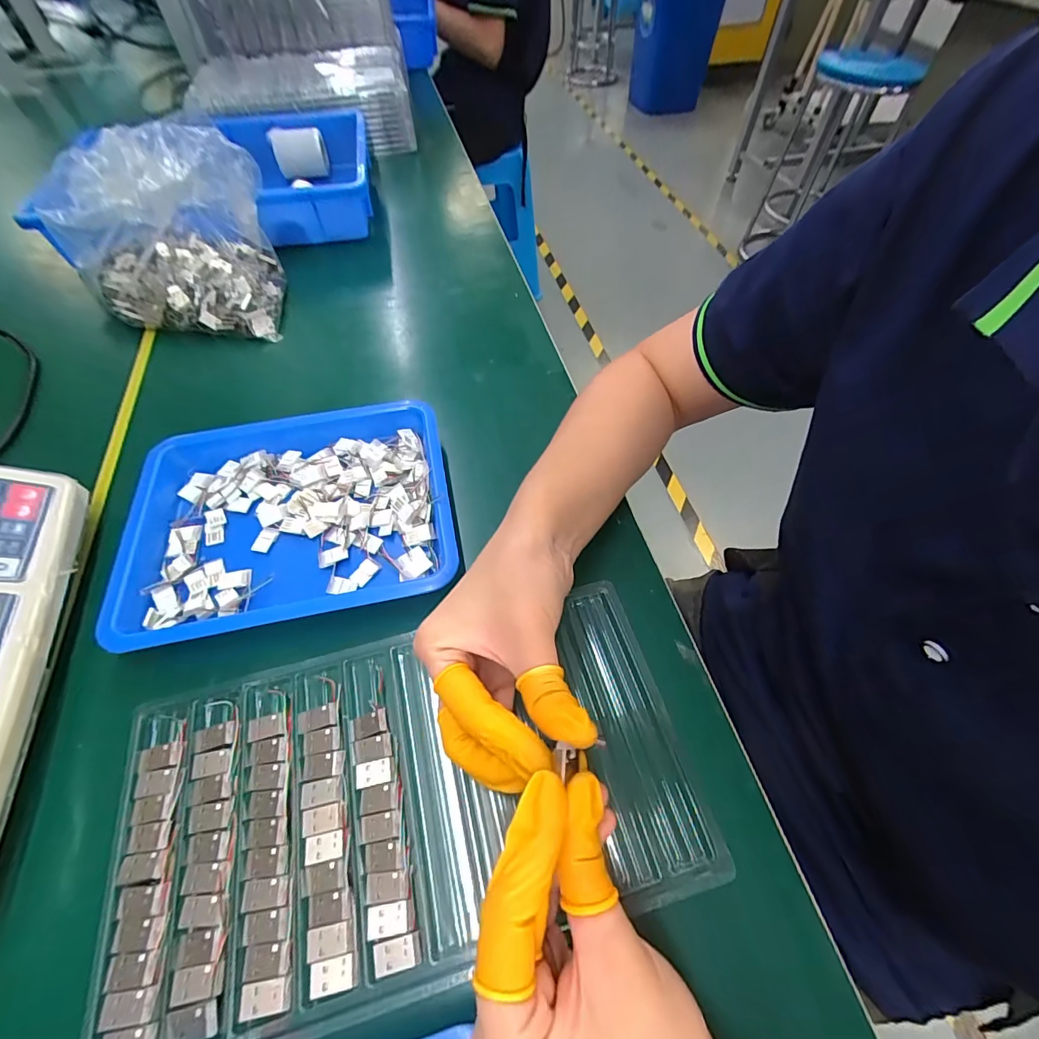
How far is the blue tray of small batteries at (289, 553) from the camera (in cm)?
32.9
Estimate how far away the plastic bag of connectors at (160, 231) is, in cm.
44.3
